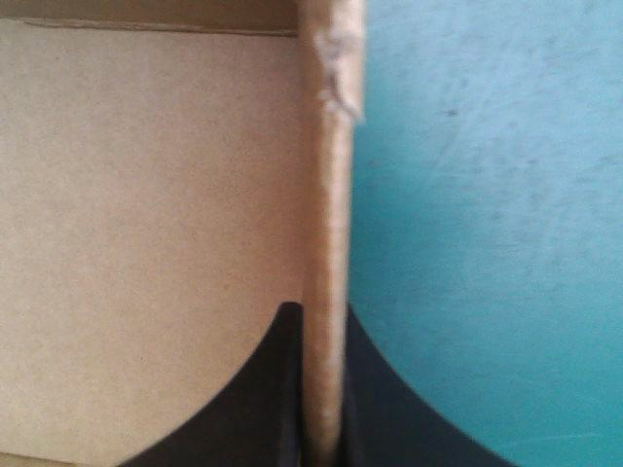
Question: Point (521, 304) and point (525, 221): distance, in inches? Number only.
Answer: 1.2

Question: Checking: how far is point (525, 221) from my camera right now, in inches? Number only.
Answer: 6.5

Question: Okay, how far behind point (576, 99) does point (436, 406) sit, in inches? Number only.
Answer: 1.2

